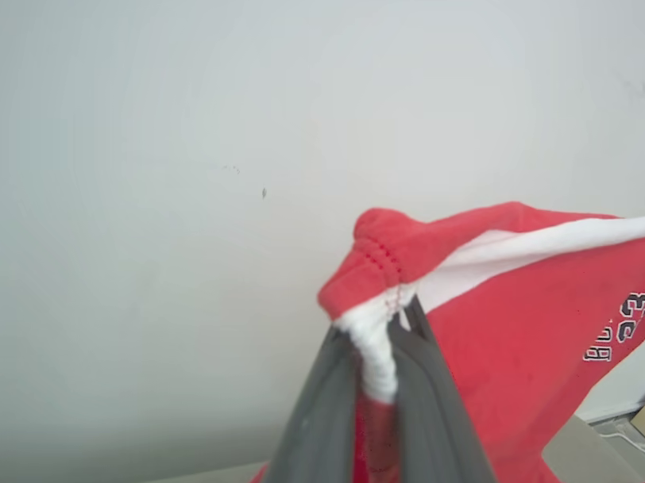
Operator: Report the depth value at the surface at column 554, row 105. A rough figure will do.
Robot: 38 centimetres.
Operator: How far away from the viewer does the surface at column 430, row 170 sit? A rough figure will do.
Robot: 37 centimetres.
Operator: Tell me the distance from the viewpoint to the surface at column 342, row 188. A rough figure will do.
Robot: 36 centimetres.
